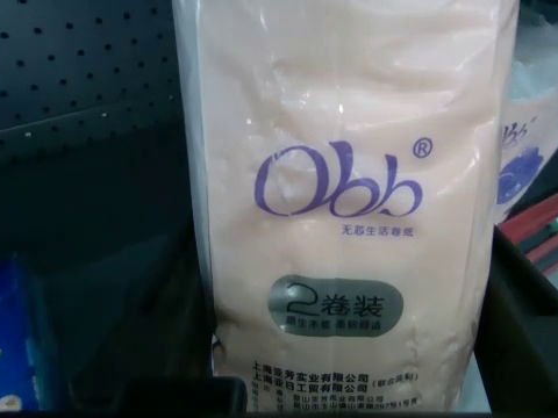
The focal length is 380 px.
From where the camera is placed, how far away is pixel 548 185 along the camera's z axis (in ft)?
1.51

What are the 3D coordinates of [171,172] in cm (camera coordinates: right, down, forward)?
(-11.8, -4.0, 43.8)

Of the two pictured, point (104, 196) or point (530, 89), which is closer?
point (530, 89)

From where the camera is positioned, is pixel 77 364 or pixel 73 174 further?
pixel 73 174

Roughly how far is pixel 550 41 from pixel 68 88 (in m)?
0.43

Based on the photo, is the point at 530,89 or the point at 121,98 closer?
the point at 530,89

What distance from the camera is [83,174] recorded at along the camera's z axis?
16.95 inches

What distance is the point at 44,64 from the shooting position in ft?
1.25

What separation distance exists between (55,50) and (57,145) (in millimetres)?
105

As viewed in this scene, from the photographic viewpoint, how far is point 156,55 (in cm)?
42.1

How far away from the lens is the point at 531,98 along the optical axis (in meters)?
0.25

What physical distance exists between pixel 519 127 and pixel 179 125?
1.215ft

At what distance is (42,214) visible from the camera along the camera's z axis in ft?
1.31

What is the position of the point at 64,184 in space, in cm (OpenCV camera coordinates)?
(-22.4, -2.6, 42.2)

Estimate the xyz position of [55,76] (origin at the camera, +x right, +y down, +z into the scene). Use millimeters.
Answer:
(-216, -129, 392)

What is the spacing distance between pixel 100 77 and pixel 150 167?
10.3 centimetres

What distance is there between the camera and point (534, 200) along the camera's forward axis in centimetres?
44.4

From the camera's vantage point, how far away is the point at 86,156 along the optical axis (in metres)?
0.45

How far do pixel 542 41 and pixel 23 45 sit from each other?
1.418ft

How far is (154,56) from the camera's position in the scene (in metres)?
0.42

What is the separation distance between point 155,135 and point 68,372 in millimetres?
271
